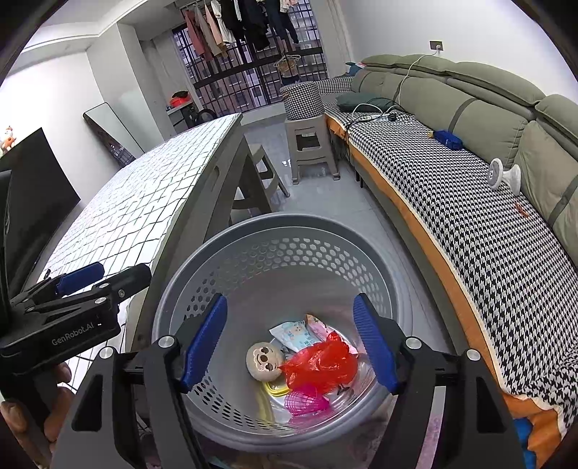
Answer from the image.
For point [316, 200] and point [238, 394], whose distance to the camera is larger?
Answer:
point [316, 200]
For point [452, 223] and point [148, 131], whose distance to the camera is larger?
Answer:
point [148, 131]
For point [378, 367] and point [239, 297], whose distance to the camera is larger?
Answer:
point [239, 297]
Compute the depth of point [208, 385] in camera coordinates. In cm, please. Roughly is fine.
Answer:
22 cm
